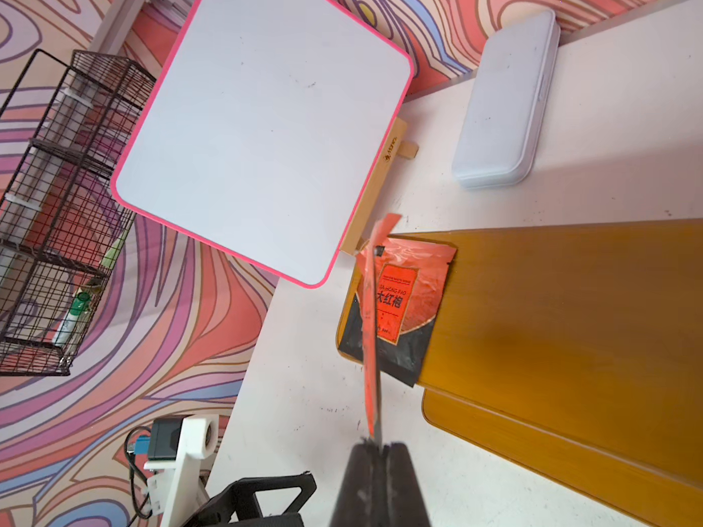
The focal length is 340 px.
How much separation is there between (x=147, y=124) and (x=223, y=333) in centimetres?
37.9

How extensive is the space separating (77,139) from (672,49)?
0.719m

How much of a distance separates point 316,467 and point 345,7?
60.9cm

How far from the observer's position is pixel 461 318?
19.6cm

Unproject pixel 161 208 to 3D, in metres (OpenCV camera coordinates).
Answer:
(-0.226, -0.062, 0.439)

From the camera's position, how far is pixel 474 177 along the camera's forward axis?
37.8 centimetres

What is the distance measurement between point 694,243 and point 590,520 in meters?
0.209

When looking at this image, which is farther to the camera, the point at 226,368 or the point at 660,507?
the point at 226,368

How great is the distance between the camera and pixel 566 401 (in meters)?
0.142

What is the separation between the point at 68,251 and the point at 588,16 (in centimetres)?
73.3

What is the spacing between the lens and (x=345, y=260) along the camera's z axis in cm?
55.3

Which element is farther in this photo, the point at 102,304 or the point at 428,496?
the point at 102,304

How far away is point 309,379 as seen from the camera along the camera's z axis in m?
0.516

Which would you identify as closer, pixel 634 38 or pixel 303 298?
pixel 634 38

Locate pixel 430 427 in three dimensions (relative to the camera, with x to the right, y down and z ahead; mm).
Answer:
(83, 159, 344)

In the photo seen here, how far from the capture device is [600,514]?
0.222m

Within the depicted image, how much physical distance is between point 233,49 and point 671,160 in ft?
1.607

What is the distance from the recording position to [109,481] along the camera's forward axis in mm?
596

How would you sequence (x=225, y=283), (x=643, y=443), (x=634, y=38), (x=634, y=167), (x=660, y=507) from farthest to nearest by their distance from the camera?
(x=225, y=283)
(x=634, y=38)
(x=634, y=167)
(x=660, y=507)
(x=643, y=443)

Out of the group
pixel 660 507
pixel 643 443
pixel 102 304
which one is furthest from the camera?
pixel 102 304

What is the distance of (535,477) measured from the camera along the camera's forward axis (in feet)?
0.851

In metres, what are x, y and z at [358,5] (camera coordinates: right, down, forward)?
(0.012, -0.350, 0.502)

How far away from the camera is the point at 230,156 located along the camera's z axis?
0.454 meters
